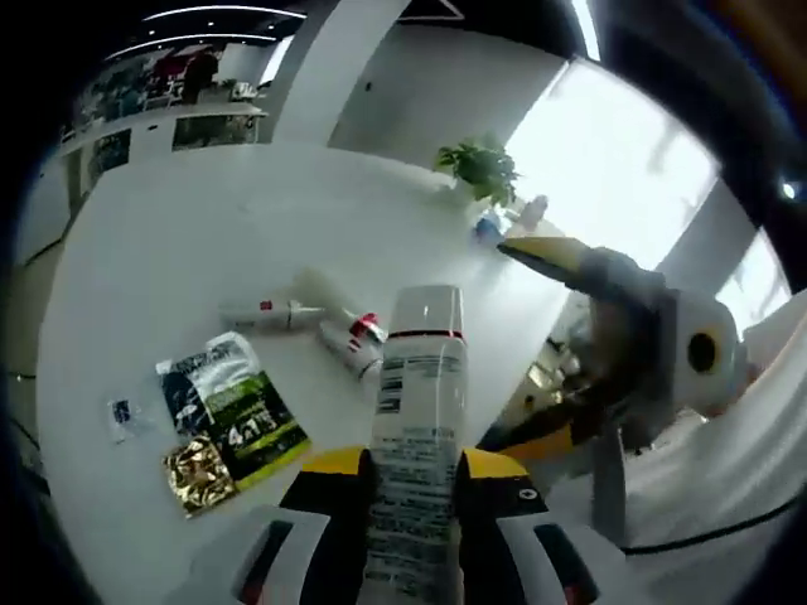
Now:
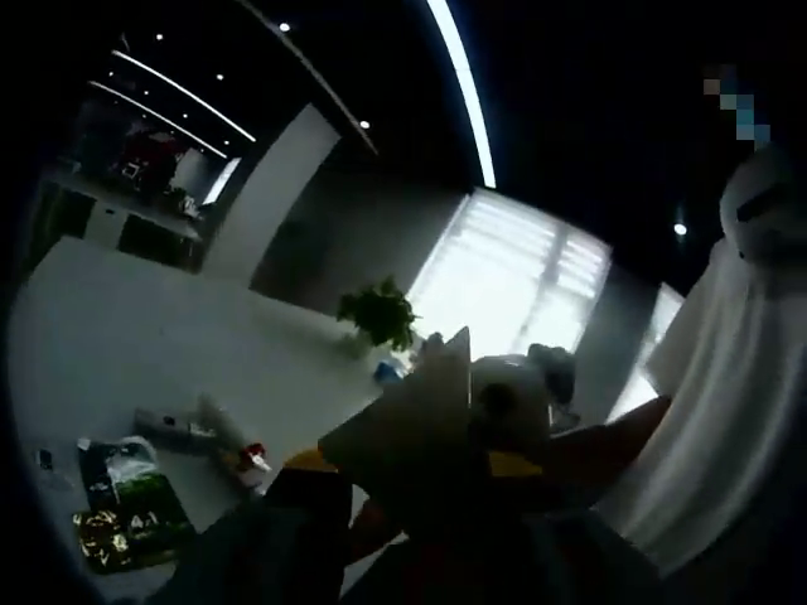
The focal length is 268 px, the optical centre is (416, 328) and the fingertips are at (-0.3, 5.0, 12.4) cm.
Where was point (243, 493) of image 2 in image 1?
[357, 374]
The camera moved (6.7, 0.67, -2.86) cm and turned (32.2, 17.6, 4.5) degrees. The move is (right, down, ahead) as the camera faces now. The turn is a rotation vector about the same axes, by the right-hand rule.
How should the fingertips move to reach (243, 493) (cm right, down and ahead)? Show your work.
Match in image 1: (357, 374)
Lens distortion: too large to triangulate
Depth by eye ≈ 21.9 cm
Right of the camera ≈ -20.2 cm
Down from the camera ≈ 19.4 cm
From the fingertips = (right, down, depth) - fingertips = (-20.2, 19.4, 21.9) - (-0.3, 5.0, 12.4) = (-19.9, 14.4, 9.5) cm
Is that point where the fingertips would close? no
